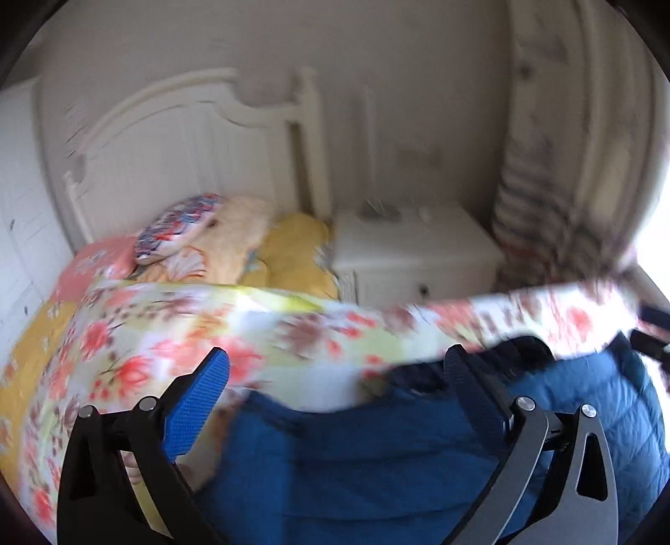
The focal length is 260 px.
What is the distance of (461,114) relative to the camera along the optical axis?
76.0 cm

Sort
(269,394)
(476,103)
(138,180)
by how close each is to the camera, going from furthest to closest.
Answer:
(138,180) > (476,103) > (269,394)

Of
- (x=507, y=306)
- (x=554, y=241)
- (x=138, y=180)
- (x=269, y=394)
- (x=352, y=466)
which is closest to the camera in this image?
(x=352, y=466)

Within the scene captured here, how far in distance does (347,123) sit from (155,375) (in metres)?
0.920

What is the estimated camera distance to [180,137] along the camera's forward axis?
781 mm

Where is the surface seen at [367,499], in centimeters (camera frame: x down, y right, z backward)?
(15.9, 2.2, -13.4)

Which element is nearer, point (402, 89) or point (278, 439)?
point (278, 439)

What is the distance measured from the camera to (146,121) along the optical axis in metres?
0.711

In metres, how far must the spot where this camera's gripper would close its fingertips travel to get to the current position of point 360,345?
0.190

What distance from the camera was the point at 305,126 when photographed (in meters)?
0.782

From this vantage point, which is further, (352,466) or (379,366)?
(379,366)

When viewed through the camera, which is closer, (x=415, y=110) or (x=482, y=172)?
(x=415, y=110)

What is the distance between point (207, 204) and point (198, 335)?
63.4 cm

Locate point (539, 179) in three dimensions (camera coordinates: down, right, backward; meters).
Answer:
(-0.302, 0.628, -0.579)

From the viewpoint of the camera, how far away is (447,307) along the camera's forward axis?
34.4 cm

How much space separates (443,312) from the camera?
0.339 meters

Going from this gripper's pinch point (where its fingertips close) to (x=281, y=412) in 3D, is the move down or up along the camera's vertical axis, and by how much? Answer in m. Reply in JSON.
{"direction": "down", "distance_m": 0.085}

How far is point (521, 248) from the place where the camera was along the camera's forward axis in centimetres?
69.5

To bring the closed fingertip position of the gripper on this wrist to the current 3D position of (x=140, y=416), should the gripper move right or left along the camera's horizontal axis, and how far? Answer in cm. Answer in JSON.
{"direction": "left", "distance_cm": 6.2}

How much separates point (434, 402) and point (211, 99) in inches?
42.20

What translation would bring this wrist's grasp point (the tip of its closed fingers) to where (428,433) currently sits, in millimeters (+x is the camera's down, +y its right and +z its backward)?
(90, 73, -40)

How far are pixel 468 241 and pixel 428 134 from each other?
43.6 centimetres

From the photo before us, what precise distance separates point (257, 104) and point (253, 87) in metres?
0.071

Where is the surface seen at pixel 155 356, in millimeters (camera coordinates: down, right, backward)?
(99, -225, -252)

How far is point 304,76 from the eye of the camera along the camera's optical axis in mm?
677

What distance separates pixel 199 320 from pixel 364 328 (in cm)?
22.4

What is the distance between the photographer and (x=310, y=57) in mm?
657
